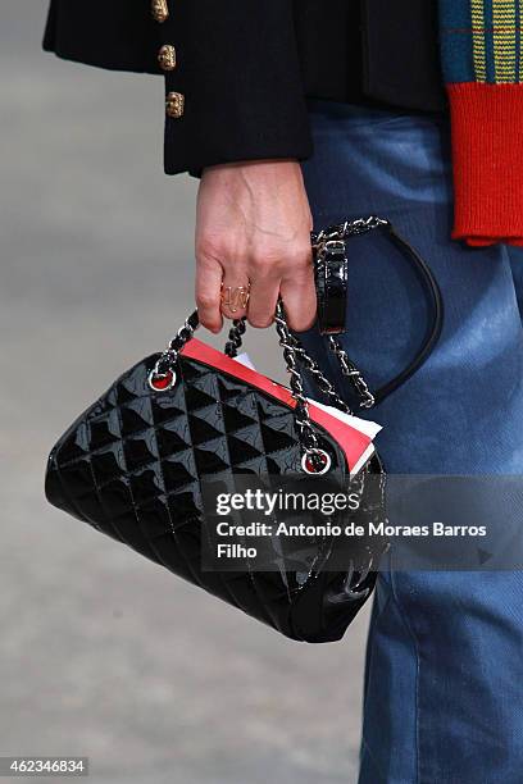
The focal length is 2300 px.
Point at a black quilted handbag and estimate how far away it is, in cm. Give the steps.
Position in the image: (218, 440)
Opposite edges: (107, 393), (376, 574)
Apparent size = sqrt((376 - 107)^2 + (574 - 393)^2) = 324 px
Physical size: about 23.5 cm
Depth = focal length * physical size / apparent size = 2300 * 23.5 / 324 = 166.8 cm
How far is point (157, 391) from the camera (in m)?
1.68
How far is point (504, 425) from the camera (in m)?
1.67
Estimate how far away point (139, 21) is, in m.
1.69
